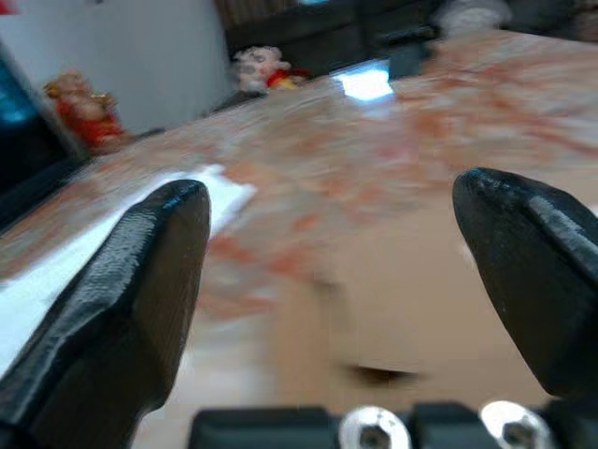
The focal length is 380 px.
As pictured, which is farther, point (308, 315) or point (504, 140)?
point (504, 140)

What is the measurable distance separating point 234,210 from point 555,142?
27.7 centimetres

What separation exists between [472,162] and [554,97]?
141mm

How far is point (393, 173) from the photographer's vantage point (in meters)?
0.338

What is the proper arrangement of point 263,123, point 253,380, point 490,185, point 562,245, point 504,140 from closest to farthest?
point 562,245
point 490,185
point 253,380
point 504,140
point 263,123

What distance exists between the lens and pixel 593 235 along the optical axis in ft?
0.199

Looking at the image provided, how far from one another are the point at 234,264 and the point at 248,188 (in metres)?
0.118

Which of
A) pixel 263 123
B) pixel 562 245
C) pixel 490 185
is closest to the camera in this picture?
pixel 562 245

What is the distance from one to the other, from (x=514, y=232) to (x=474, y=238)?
0.019m

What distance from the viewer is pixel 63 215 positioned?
22.60 inches

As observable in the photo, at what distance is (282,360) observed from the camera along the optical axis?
0.587ft

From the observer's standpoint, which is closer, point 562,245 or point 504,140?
point 562,245

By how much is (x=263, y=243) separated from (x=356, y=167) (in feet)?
0.428

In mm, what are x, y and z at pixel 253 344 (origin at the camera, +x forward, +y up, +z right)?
(212, -70, -25)

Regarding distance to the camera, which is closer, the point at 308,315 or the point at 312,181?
the point at 308,315

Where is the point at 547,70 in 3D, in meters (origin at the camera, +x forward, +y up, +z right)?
(0.440, 0.172, 0.290)

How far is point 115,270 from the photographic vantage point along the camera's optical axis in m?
0.059

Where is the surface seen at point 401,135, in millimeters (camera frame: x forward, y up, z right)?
(409, 90, 112)

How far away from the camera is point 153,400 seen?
69 millimetres

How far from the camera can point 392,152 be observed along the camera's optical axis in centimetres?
37.7

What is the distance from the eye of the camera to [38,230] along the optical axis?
1.802 feet

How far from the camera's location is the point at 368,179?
1.127 ft
